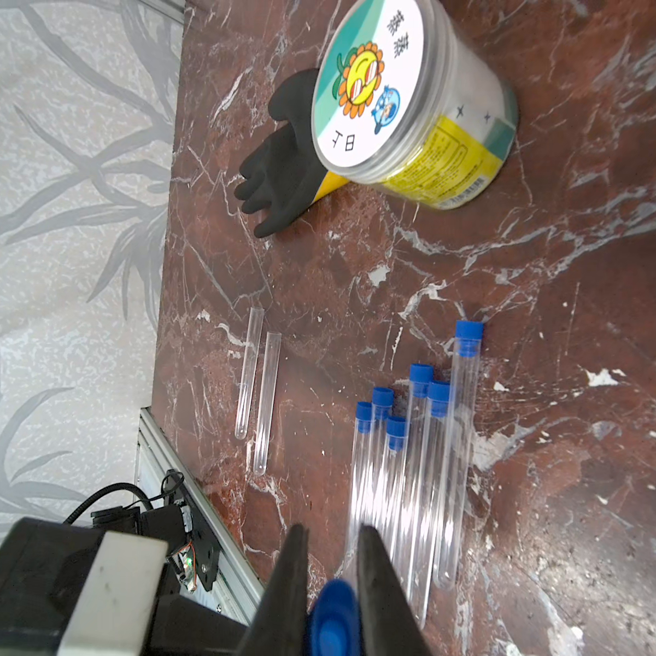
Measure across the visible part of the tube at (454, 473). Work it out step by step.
Actual span ~ 16.2 cm
Edge pixels: (443, 588), (470, 321)
Span in pixels = sqrt((470 - 443)**2 + (588 - 321)**2) = 268 px
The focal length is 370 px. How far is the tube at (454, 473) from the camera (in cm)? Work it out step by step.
Distance = focal length * actual span / span in pixels = 370 * 16.2 / 268 = 22.4 cm
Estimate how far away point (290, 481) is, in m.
0.374
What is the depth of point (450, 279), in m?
0.242
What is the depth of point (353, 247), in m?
0.311
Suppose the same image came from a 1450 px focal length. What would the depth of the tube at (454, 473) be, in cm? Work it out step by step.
Distance = focal length * actual span / span in pixels = 1450 * 16.2 / 268 = 87.6 cm
